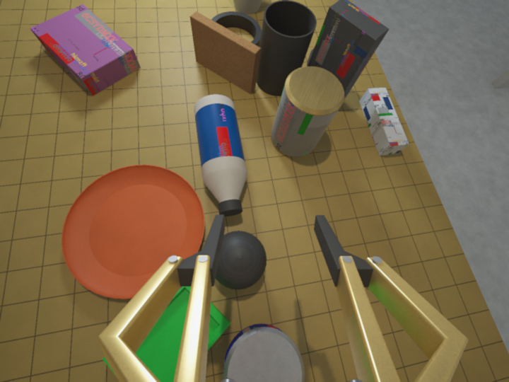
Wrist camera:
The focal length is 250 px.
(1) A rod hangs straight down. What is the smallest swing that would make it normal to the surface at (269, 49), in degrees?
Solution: 90 deg.
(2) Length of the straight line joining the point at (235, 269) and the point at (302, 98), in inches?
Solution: 8.2 in.
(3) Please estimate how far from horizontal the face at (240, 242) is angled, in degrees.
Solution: 27 deg.
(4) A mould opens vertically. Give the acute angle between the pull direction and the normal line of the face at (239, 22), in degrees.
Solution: 90 deg.
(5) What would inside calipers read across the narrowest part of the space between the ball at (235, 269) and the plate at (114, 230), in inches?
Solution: 0.8 in.
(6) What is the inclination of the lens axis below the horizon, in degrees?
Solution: 69 deg.
